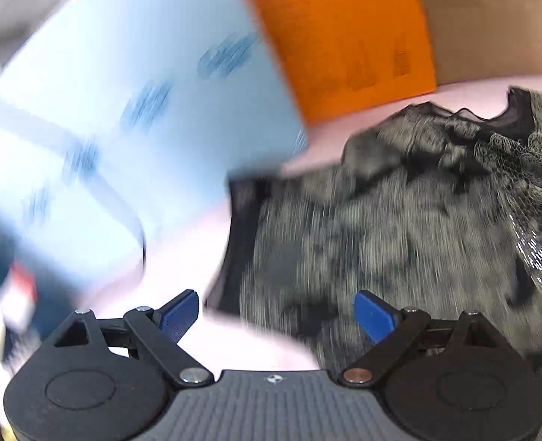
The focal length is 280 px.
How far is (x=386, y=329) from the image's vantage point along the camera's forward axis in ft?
0.30

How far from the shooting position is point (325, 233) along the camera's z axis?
0.826ft

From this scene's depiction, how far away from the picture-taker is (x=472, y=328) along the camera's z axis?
0.234ft

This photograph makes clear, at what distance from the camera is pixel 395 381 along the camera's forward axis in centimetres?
5.5

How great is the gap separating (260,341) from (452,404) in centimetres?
17.9

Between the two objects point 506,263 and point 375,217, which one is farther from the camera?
point 375,217

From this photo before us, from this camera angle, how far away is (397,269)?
0.657 feet

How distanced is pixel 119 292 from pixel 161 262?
74mm

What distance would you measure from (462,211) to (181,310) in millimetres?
232

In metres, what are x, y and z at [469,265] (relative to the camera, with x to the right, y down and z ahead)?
(0.153, 0.032, 0.173)

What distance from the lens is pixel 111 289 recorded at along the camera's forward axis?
1.035 feet

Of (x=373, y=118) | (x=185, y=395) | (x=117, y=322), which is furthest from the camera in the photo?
(x=373, y=118)

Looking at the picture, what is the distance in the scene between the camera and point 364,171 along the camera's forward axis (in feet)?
0.92

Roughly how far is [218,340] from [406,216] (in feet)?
0.64

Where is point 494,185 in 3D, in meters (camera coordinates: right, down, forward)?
(0.215, -0.037, 0.204)

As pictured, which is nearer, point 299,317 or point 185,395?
point 185,395

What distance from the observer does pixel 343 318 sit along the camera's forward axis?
0.19 meters

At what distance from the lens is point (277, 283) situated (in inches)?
9.31

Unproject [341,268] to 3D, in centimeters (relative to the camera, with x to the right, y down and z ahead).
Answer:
(5.8, 3.9, 22.2)

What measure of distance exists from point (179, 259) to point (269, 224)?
4.35 inches

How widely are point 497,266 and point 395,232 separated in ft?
0.31

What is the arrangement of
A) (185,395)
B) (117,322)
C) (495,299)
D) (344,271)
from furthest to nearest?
(344,271), (495,299), (117,322), (185,395)

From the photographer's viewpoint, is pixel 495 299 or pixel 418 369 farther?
pixel 495 299
